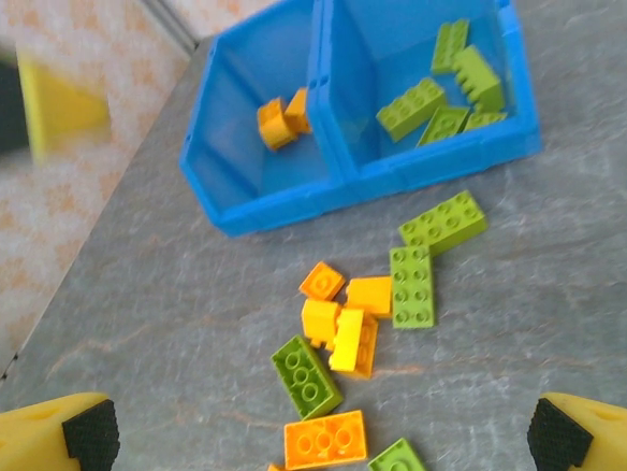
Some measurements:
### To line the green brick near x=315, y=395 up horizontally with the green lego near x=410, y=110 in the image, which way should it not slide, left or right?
left

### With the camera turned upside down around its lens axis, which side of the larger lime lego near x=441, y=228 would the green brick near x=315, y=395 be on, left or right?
right

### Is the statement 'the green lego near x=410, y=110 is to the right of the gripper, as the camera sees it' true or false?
true

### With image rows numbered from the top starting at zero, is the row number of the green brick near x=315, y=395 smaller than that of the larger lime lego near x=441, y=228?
no

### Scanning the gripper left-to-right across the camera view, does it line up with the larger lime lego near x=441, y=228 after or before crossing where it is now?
after

